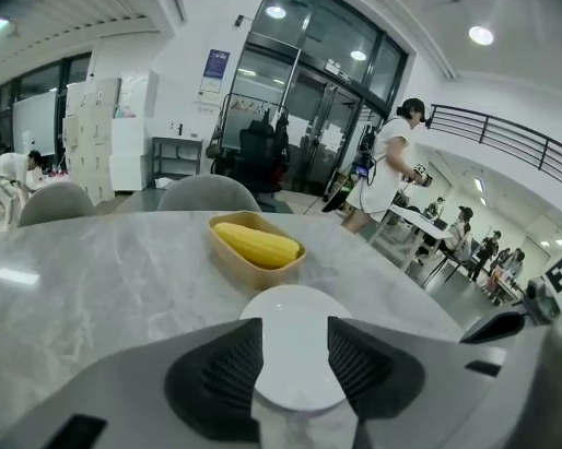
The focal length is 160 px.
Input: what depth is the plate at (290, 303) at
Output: That's 213mm.
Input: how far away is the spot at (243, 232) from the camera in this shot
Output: 273mm from the camera.
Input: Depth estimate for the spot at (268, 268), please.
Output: Estimated at 262mm.
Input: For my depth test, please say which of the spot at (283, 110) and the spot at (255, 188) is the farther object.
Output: That would be the spot at (283, 110).
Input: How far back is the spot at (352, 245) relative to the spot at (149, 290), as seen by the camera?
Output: Estimated 260mm.
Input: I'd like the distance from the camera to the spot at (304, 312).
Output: I'd say 205mm.
